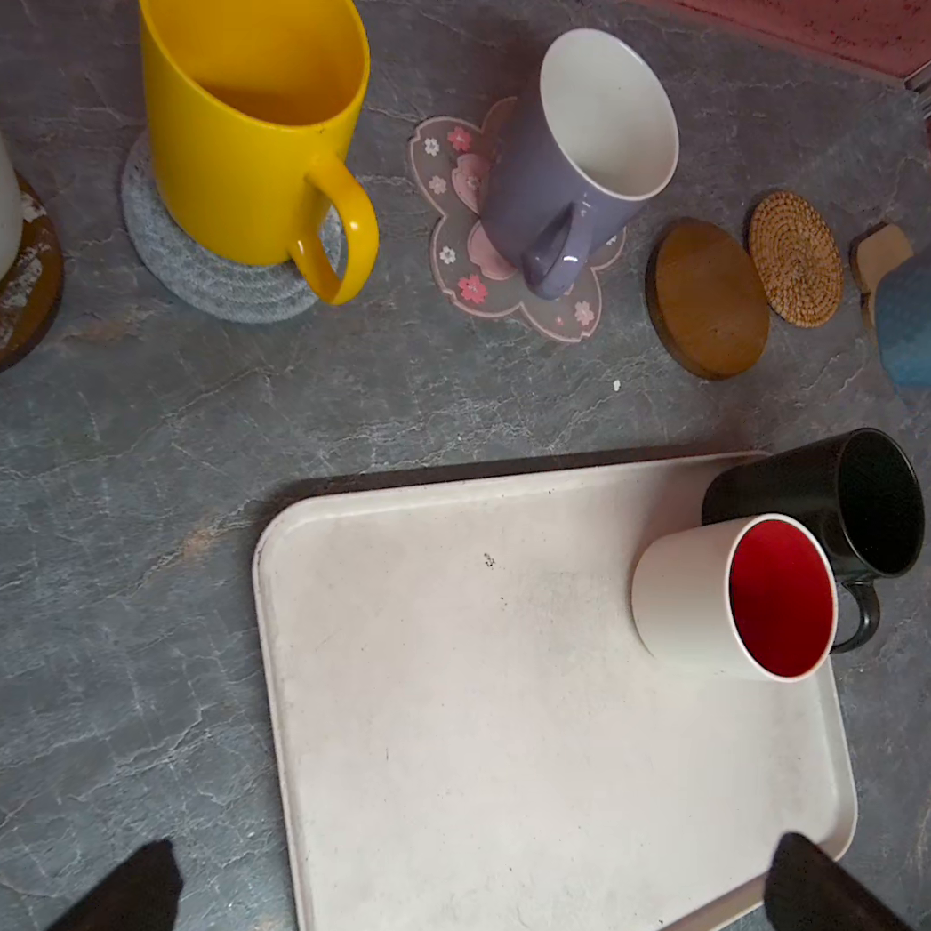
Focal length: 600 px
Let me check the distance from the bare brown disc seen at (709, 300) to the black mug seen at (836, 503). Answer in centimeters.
18 cm

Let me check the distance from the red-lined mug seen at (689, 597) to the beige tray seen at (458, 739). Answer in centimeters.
15 cm

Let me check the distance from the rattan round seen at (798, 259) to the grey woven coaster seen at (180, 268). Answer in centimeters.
46 cm

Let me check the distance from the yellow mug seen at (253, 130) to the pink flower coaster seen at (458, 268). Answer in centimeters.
16 cm

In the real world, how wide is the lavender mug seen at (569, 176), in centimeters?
8 cm

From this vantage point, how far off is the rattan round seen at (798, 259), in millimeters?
491 mm

